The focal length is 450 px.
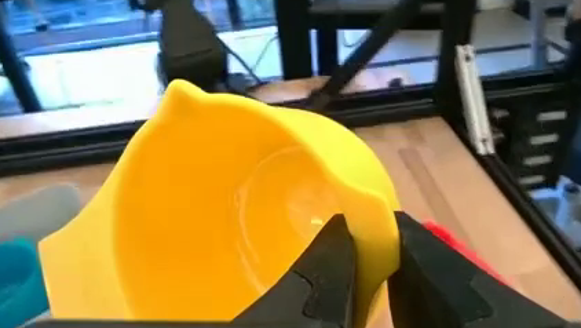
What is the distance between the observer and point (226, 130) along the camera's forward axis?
0.134m

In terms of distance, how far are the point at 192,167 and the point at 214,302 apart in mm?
45

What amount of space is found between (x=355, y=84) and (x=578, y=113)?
1.216ft

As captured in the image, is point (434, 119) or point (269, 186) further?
point (434, 119)

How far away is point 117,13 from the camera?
122.17 inches

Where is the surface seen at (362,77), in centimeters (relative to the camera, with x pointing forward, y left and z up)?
(76.0, -12.6, 14.8)

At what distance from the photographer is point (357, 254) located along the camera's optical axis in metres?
0.091

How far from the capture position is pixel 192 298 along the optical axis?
147 mm

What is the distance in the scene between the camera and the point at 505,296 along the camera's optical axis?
6.3 centimetres

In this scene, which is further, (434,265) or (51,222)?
(51,222)

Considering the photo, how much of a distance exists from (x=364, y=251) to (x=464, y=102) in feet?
1.853

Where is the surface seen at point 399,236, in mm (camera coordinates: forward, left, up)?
(90, -22, -15)

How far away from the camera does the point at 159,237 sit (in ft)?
0.485

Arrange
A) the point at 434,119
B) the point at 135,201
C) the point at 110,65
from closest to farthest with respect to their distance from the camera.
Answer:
the point at 135,201
the point at 434,119
the point at 110,65

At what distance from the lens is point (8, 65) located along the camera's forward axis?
198.0 centimetres

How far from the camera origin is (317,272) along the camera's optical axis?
74 mm

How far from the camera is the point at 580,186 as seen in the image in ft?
3.591

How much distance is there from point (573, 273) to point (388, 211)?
43.5 centimetres

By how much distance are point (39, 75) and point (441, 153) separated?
2.642 metres

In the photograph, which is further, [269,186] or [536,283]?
[536,283]

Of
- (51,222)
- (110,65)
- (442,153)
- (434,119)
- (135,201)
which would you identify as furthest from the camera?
(110,65)

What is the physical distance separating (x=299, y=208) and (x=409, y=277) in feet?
0.211

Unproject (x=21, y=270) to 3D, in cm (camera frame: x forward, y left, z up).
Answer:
(44.6, 25.5, -10.1)
